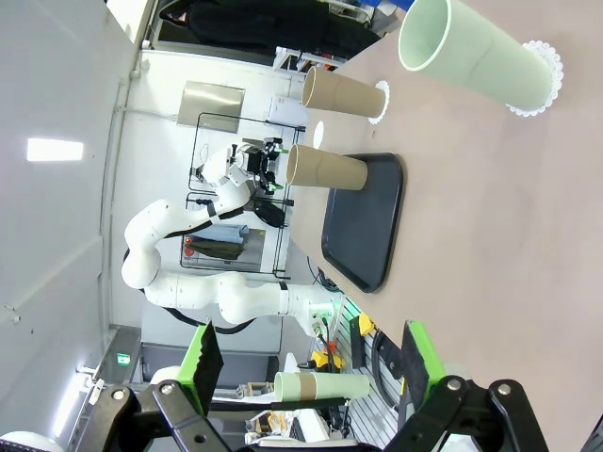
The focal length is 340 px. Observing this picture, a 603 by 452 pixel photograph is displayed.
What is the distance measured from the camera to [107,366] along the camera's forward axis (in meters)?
4.06

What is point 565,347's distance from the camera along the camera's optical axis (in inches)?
9.59

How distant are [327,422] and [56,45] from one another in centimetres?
278.4

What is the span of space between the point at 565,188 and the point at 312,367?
96.3 cm

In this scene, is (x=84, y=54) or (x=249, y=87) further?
(x=249, y=87)

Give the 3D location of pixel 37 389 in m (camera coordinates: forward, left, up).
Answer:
(2.105, 2.287, -1.335)

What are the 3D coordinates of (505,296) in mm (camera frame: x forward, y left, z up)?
(332, -225, -68)

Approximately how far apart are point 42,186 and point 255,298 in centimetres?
219.4

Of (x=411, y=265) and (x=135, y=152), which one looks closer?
(x=411, y=265)

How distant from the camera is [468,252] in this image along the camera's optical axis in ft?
1.31

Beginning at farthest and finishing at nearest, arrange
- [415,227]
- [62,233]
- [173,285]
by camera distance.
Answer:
[62,233] → [173,285] → [415,227]

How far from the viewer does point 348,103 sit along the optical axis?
25.20 inches

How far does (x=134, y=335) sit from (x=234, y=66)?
13.084ft

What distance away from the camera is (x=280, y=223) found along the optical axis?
410.9 centimetres

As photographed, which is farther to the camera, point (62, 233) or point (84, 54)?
point (62, 233)

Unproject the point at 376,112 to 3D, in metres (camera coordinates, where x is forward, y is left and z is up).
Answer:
(0.665, -0.151, 0.250)

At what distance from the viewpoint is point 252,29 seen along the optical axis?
2.12m

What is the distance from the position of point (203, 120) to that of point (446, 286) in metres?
4.11

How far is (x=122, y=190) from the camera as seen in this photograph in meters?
3.84

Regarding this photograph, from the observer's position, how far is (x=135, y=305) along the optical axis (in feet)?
13.35

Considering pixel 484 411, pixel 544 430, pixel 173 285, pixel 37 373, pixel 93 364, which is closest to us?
pixel 484 411

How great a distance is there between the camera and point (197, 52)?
3.88 m

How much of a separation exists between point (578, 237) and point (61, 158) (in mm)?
3148
